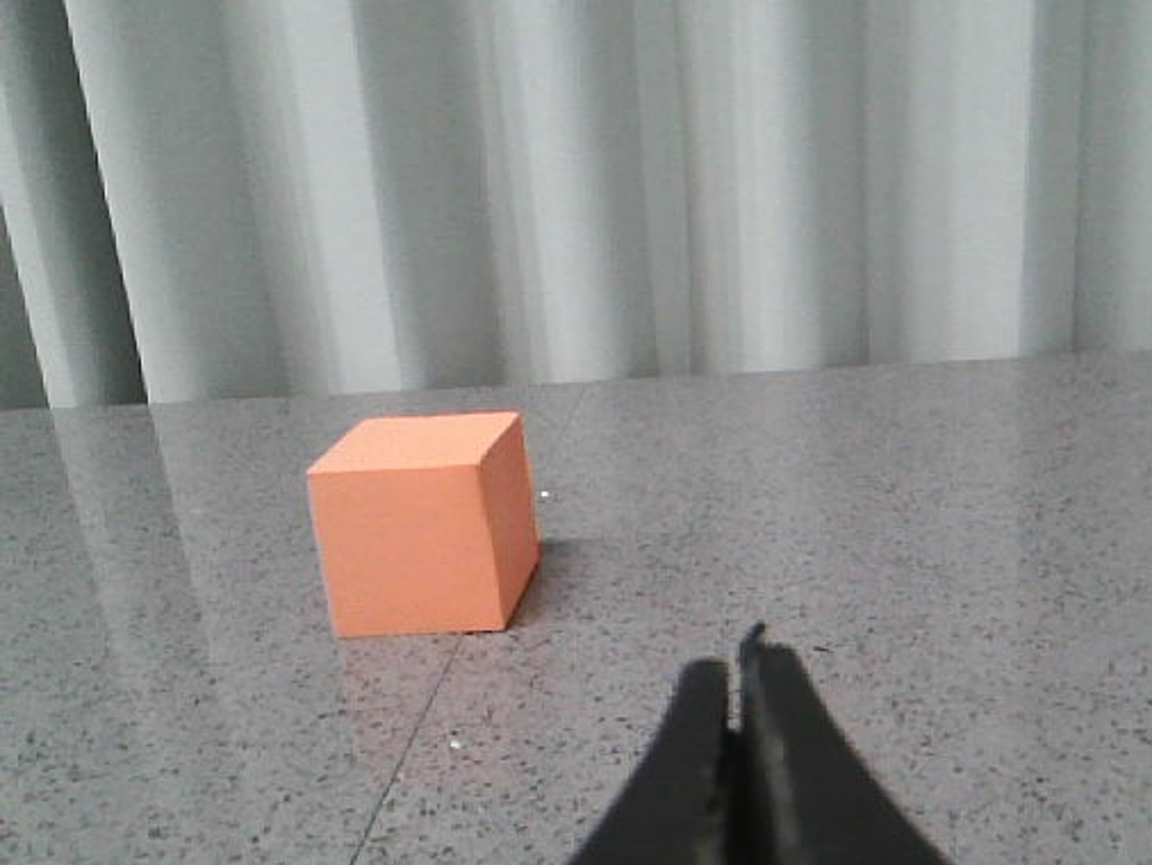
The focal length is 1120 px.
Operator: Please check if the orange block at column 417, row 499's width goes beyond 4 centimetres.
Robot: Yes
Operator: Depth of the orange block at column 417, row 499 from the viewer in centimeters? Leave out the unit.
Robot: 38.1
